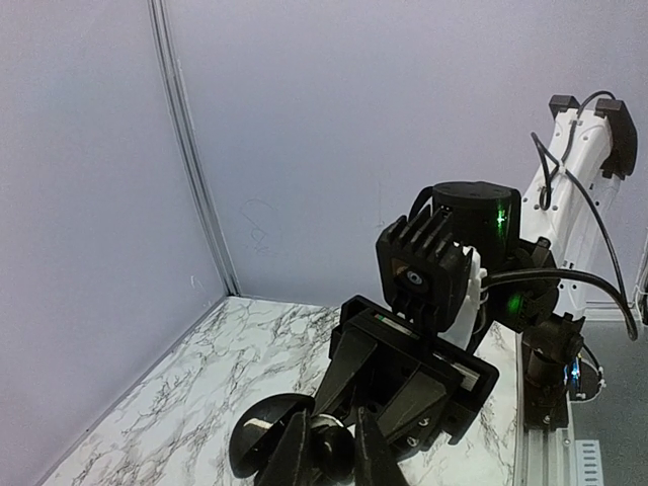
Who's farther from the camera here, point 469,18 or point 131,411?
(1) point 469,18 (2) point 131,411
2
Which is the far one, point 162,292 or point 96,245?
(1) point 96,245 (2) point 162,292
2
How far does the camera sit from point 36,266?
(1) 0.185 m (2) 0.456 m (3) 0.291 m (4) 0.118 m
2
From the camera, how far is point 408,207?
(1) 0.652 m (2) 0.449 m
1
Estimate how far from the lens point 475,231 is.
(1) 0.120 m (2) 0.204 m
2
